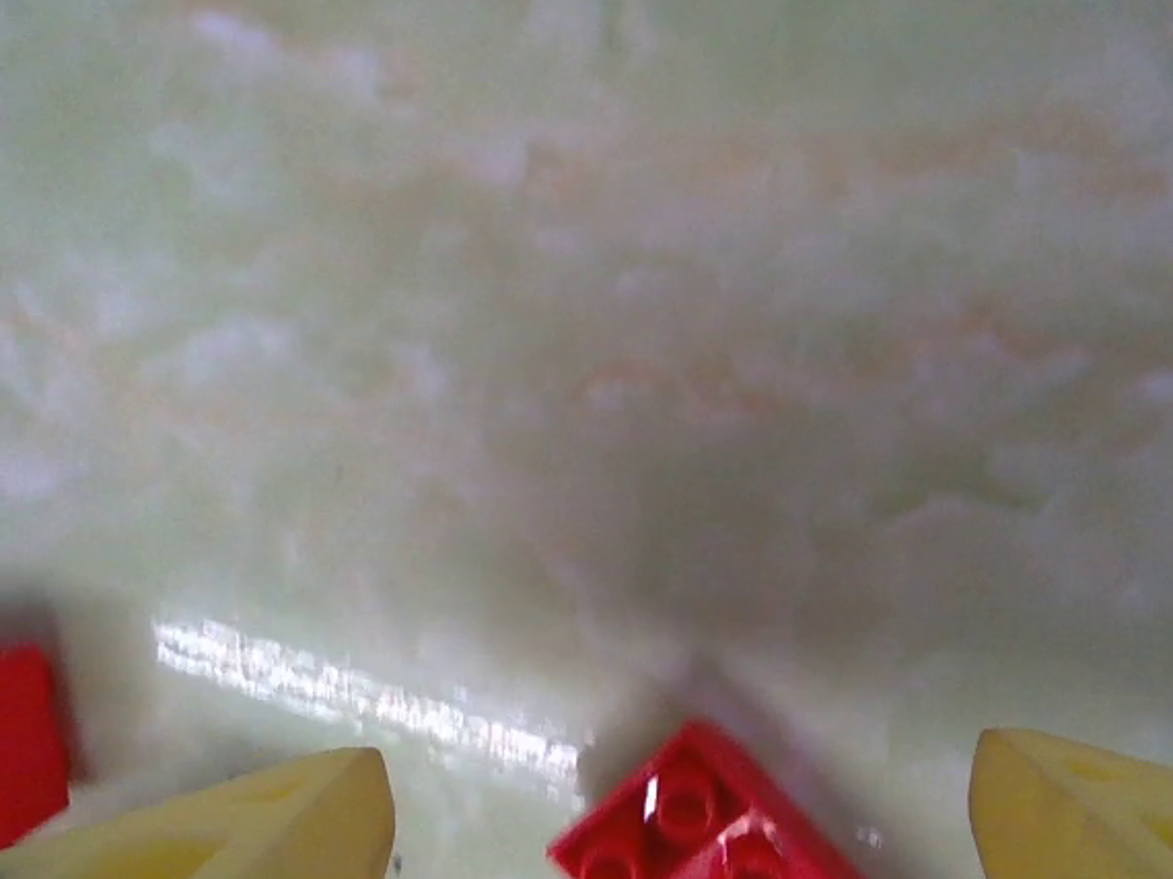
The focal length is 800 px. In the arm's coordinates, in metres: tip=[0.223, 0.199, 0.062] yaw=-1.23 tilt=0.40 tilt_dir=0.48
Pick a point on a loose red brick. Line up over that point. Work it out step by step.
Loose red brick: pixel (725, 869)
Where the gripper would land: (693, 654)
Offset right in the image: about 0.004 m
Offset up in the image: about -0.032 m
Image right, in the arm's axes = (cos(yaw), sin(yaw)) = (cos(-1.23), sin(-1.23)) = (0.334, -0.942)
Image up, in the arm's axes = (-sin(yaw), cos(yaw)) = (0.942, 0.334)
Move = offset right * image right + offset up * image up = 0.004 * (0.334, -0.942) + (-0.032) * (0.942, 0.334) = (-0.029, -0.014) m
Target = tip + move = (0.223, 0.199) + (-0.029, -0.014) = (0.194, 0.185) m
Distance to move = sqrt((-0.029)^2 + (-0.014)^2) = 0.032 m
Lined up to begin with (within 0.02 m)? 0.032 >= 0.02, so no
